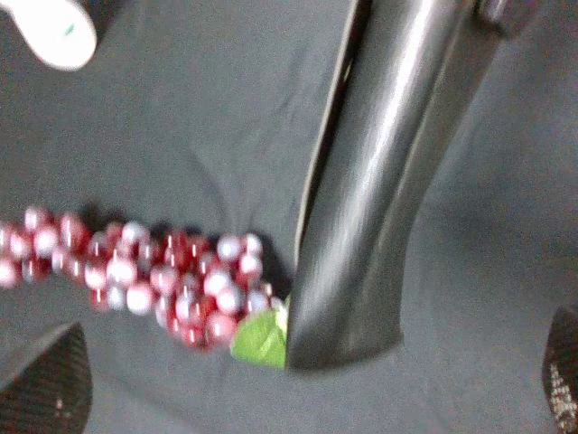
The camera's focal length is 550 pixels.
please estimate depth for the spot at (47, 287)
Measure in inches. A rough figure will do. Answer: 17 inches.
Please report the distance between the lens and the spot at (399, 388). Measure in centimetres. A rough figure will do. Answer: 37 centimetres.
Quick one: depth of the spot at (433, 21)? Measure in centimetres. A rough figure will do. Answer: 13 centimetres.
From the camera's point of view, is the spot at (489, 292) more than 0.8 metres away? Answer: No.
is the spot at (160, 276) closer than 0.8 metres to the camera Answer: Yes.
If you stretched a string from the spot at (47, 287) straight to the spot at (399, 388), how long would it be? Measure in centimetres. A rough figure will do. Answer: 27 centimetres.
